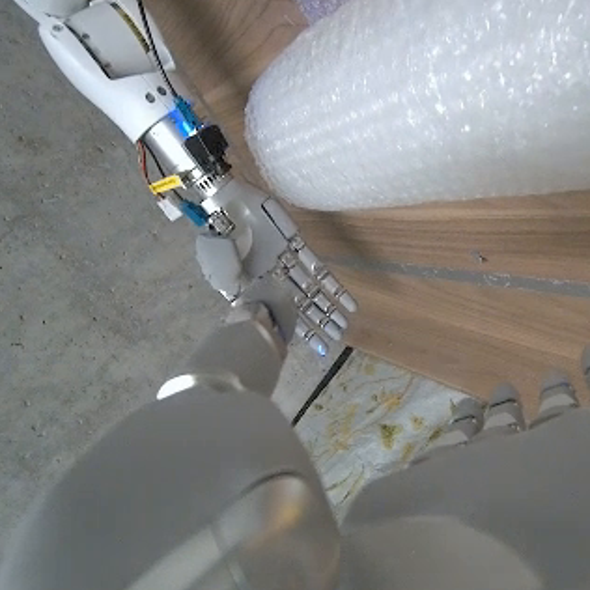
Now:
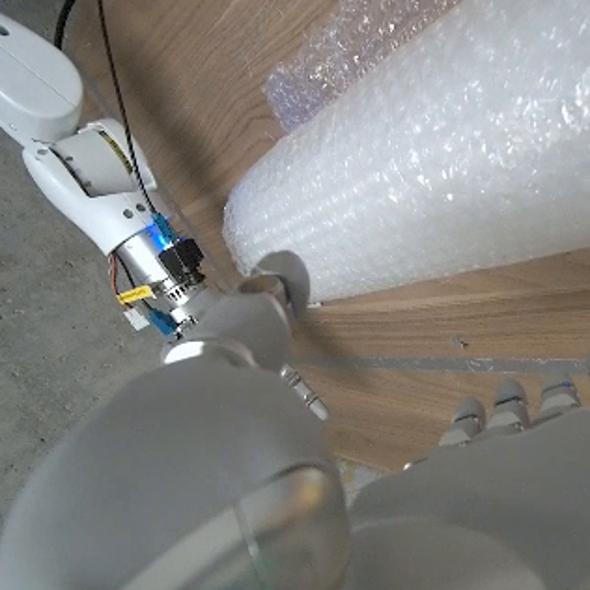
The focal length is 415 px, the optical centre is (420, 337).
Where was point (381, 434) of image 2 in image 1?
[401, 334]
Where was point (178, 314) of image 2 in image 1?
[208, 205]
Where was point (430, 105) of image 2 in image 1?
[450, 25]
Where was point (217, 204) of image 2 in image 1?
[239, 93]
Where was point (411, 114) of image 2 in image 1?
[431, 34]
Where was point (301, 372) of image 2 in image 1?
[328, 268]
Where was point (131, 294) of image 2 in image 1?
[162, 183]
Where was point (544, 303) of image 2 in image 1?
[565, 225]
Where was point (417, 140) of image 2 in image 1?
[436, 64]
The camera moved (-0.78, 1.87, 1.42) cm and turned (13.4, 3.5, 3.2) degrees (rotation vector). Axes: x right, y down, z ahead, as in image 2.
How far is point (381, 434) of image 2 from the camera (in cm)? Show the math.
Same point in image 1: (401, 334)
Lens distortion: small, but non-square pixels can throw off triangulation
Depth by eye ≈ 70.3 cm
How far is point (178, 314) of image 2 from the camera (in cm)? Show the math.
Same point in image 1: (208, 205)
Lens distortion: small, but non-square pixels can throw off triangulation
Depth by eye ≈ 43.1 cm
